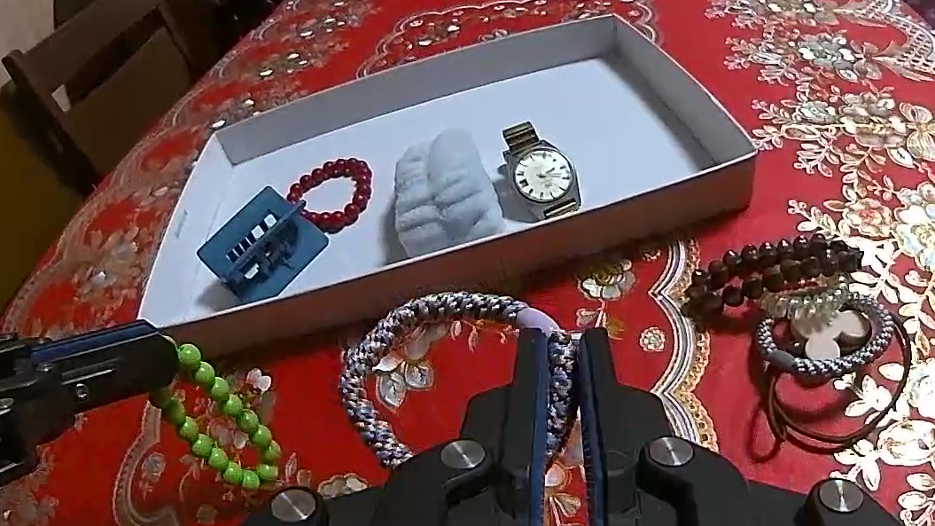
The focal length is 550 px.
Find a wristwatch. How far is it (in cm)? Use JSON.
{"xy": [537, 171], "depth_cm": 29.5}
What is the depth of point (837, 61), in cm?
38.4
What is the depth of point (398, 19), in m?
0.596
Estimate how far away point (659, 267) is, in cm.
25.9
